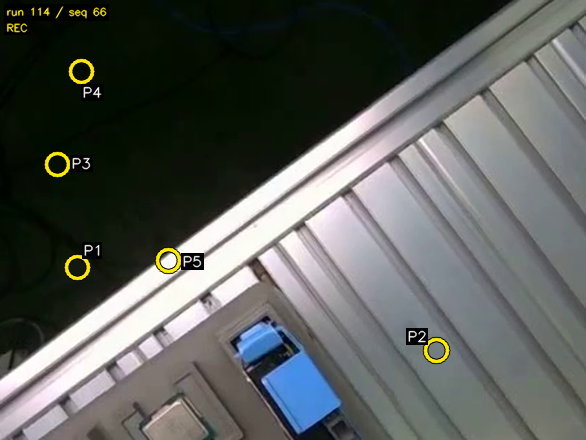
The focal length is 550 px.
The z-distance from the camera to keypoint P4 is 121.7 centimeters.
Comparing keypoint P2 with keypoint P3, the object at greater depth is keypoint P3.
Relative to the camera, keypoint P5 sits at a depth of 36.7 centimeters.
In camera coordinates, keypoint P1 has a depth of 116.2 centimeters.
